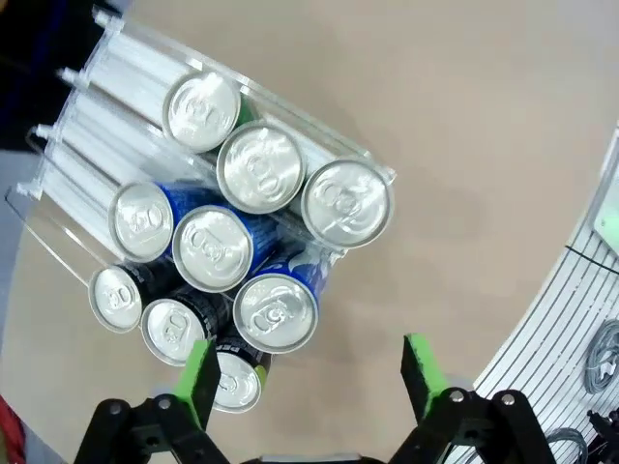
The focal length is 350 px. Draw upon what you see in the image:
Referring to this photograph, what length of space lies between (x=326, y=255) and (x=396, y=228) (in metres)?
0.074

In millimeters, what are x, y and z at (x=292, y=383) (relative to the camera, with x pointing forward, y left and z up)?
(364, 20, -166)

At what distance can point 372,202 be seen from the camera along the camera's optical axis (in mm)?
195

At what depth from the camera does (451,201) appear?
0.329 meters

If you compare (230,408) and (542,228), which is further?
(542,228)

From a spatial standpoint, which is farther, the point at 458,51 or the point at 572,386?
the point at 572,386

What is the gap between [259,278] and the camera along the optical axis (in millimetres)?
202

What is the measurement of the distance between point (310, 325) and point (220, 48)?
0.952 ft

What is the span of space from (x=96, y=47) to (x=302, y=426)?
0.520 m

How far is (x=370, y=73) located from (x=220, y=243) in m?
0.230

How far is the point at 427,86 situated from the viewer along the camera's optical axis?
315 millimetres

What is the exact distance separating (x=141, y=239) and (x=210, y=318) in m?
0.077

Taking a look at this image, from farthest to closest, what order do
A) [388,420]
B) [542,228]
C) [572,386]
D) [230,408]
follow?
[572,386] → [388,420] → [542,228] → [230,408]

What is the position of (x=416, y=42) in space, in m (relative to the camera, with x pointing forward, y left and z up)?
(0.309, -0.109, 0.198)

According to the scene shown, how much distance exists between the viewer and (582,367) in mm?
478

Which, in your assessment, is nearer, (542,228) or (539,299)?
(542,228)

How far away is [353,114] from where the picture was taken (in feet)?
1.061

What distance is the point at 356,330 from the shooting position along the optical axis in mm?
352

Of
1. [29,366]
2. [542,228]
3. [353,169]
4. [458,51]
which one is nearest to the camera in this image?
[353,169]

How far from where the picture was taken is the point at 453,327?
0.346 metres

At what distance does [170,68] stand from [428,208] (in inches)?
12.11

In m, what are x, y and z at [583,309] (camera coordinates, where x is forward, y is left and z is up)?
(0.465, -0.477, -0.131)

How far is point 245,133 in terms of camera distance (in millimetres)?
194
